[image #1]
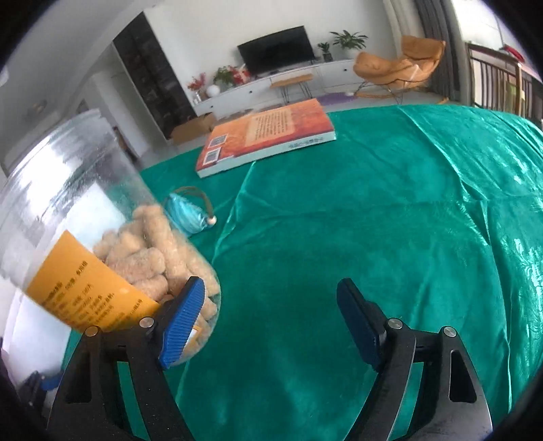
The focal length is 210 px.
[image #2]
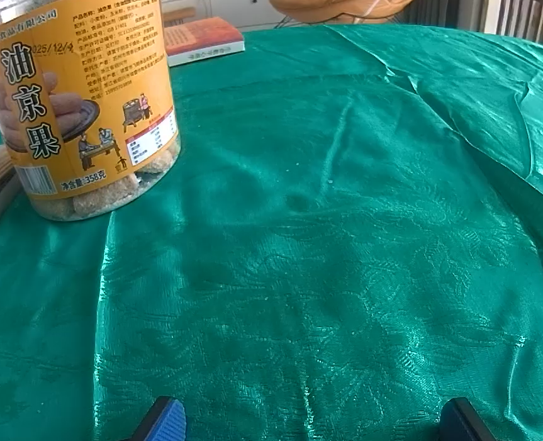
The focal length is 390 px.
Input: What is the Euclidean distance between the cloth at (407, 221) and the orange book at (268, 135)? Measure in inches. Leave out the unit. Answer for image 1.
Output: 8.6
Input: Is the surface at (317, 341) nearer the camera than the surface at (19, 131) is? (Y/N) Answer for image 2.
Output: Y
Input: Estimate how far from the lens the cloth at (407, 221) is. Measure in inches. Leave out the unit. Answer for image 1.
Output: 5.2
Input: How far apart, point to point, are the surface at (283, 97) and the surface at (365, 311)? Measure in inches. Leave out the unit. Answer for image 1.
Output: 112.8
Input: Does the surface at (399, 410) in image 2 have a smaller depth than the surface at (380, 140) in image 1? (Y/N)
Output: Y
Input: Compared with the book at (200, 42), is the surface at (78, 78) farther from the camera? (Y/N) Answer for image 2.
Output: N
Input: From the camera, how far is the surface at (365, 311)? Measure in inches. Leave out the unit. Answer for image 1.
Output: 2.9
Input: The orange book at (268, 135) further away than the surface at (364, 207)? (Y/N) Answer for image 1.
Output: Y
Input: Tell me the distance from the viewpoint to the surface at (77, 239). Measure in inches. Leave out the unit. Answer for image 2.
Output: 7.9
